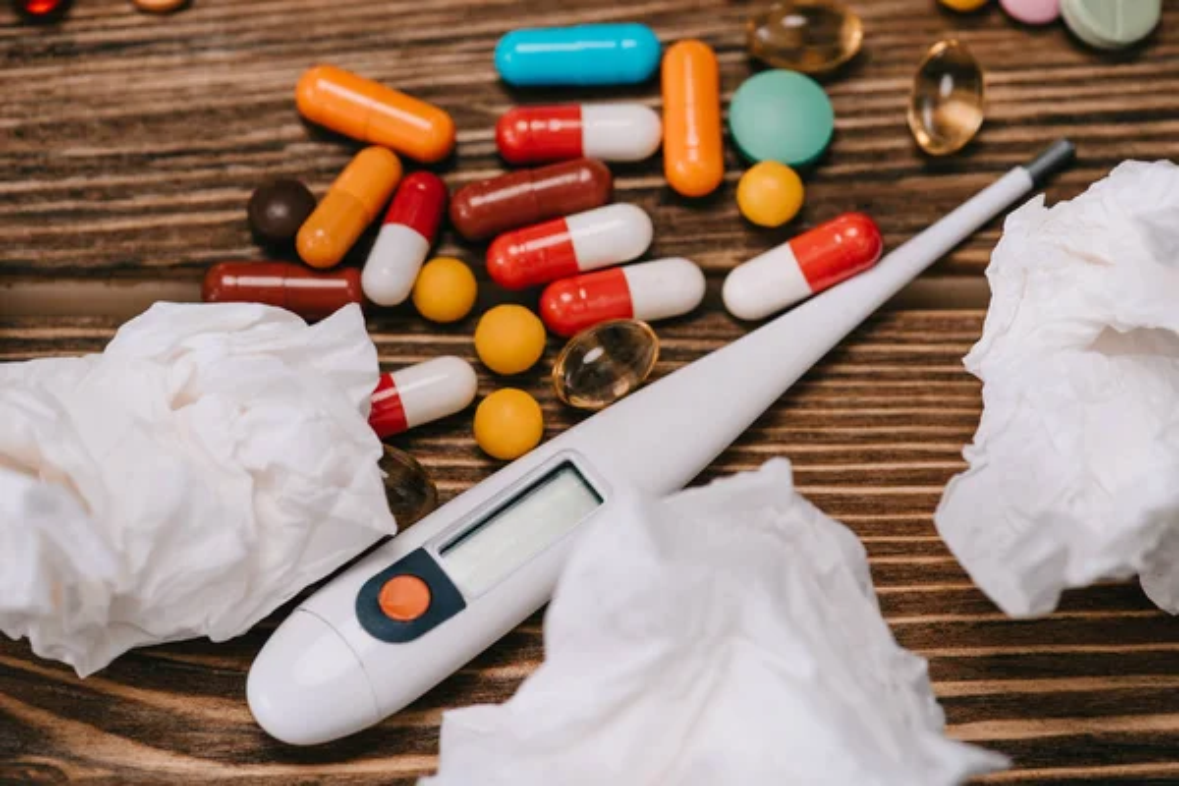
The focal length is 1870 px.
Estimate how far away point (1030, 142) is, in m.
0.25
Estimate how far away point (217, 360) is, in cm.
21.1
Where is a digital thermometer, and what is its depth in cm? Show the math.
Pixel: (553, 502)
Endpoints: (258, 720), (1071, 148)
Size in the image = sqrt((1071 - 258)**2 + (720 - 148)**2) = 994 px
Physical size ~ 11.5 cm
Distance = focal length * physical size / size in the image = 1870 * 11.5 / 994 = 21.6 cm
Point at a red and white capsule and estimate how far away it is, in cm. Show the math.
Pixel: (578, 132)
Endpoints: (496, 134), (661, 130)
Size in the image = sqrt((661 - 496)**2 + (134 - 130)**2) = 165 px
Physical size ~ 2.1 cm
Distance = focal length * physical size / size in the image = 1870 * 2.1 / 165 = 23.8 cm
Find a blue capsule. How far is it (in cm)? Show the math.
Pixel: (578, 56)
Endpoints: (496, 59), (659, 52)
Size in the image = sqrt((659 - 496)**2 + (59 - 52)**2) = 163 px
Physical size ~ 2.2 cm
Distance = focal length * physical size / size in the image = 1870 * 2.2 / 163 = 25.2 cm
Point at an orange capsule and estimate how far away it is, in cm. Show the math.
Pixel: (374, 112)
Endpoints: (297, 85), (452, 144)
Size in the image = sqrt((452 - 297)**2 + (144 - 85)**2) = 166 px
Physical size ~ 2.2 cm
Distance = focal length * physical size / size in the image = 1870 * 2.2 / 166 = 24.8 cm
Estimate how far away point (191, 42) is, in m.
0.25
